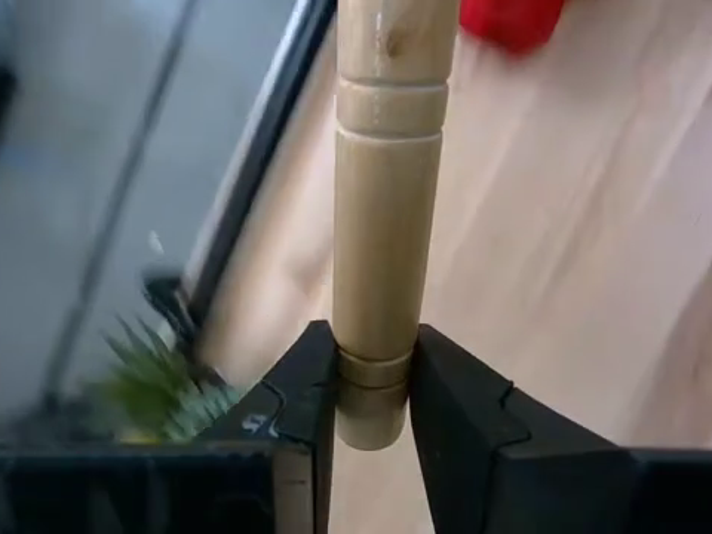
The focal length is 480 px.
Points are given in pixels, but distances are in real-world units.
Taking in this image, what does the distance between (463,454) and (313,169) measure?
353 millimetres

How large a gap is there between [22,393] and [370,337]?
8.030 ft

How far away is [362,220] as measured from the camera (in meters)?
0.077

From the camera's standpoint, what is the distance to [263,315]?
41.8cm

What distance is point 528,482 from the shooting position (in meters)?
0.057

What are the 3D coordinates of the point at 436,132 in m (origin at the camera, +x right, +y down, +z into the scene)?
(0.012, -0.020, 0.073)

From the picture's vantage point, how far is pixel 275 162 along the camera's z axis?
42.4 centimetres

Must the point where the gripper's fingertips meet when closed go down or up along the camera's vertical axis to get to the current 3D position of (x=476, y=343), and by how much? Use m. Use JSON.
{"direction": "down", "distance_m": 0.033}

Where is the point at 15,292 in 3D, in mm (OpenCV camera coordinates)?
(-1540, 117, 2060)

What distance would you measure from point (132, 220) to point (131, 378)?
5.223 feet

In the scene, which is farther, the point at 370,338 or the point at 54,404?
the point at 54,404

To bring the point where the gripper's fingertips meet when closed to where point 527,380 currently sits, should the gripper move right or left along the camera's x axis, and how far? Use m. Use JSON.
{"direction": "right", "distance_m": 0.109}

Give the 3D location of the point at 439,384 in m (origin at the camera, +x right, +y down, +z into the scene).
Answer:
(0.014, 0.020, 0.083)

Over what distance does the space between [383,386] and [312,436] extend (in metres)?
0.032

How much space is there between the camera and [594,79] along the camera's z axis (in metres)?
0.317

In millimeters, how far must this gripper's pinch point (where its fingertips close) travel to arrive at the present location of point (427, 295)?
251

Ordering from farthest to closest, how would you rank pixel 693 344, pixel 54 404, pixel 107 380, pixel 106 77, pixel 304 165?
pixel 106 77 > pixel 54 404 > pixel 304 165 > pixel 107 380 > pixel 693 344

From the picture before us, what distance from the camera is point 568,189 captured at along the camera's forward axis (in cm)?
31.9

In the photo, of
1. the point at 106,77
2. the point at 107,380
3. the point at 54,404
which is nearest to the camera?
the point at 107,380

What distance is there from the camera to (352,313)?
0.282ft

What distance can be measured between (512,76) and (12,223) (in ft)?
8.050

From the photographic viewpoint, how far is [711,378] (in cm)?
28.0

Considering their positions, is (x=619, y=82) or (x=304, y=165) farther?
(x=304, y=165)

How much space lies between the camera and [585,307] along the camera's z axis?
12.22 inches

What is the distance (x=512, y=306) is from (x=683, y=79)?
16.7 centimetres

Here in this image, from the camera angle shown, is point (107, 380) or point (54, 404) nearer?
point (107, 380)

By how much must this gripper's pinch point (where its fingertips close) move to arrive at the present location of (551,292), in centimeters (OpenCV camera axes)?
(12.3, -0.3, 21.0)
